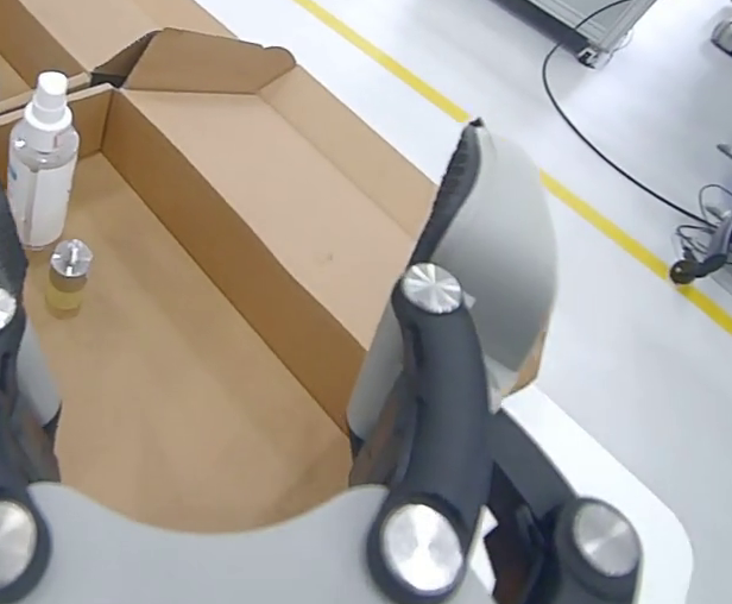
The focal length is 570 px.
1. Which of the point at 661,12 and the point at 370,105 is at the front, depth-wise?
The point at 370,105.
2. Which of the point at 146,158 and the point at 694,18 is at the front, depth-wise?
The point at 146,158.
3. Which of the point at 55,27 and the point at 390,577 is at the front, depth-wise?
The point at 390,577.
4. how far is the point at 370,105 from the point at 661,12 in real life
About 3.525 meters.
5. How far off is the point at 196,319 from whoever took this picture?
About 0.395 meters.
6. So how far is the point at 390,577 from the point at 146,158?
About 0.391 meters.
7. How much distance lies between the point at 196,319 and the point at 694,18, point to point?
About 5.356 meters.
